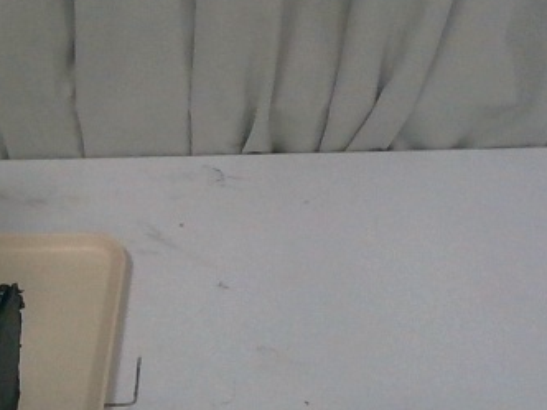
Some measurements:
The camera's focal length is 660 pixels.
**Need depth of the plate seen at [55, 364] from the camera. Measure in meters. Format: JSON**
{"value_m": 0.411}

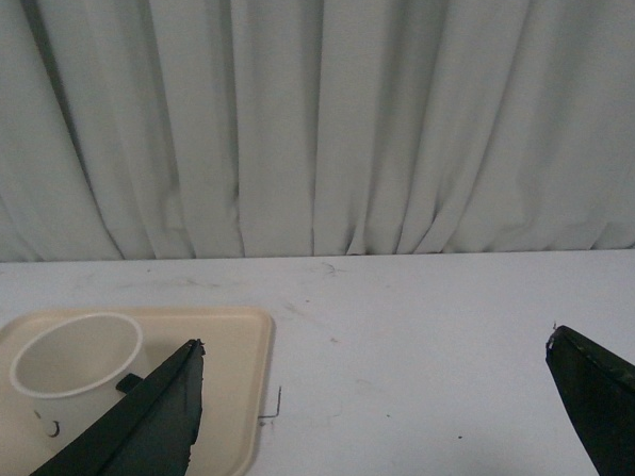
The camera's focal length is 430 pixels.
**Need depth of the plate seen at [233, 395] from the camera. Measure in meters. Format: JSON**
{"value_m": 0.407}

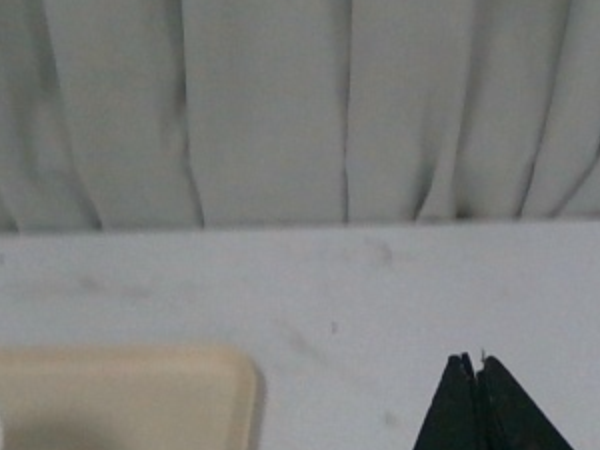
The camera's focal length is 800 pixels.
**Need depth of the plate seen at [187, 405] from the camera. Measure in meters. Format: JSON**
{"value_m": 0.434}

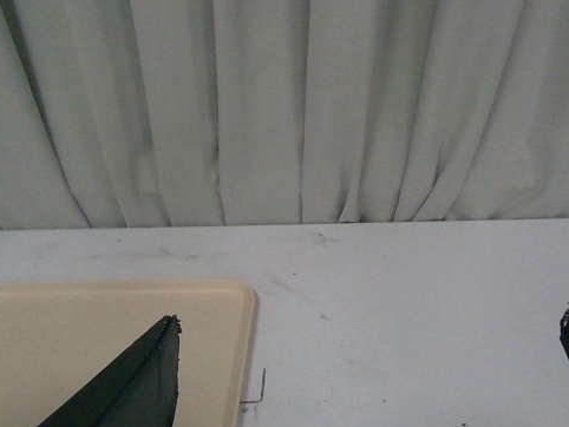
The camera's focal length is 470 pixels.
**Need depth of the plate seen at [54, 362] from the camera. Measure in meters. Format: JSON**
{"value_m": 0.442}

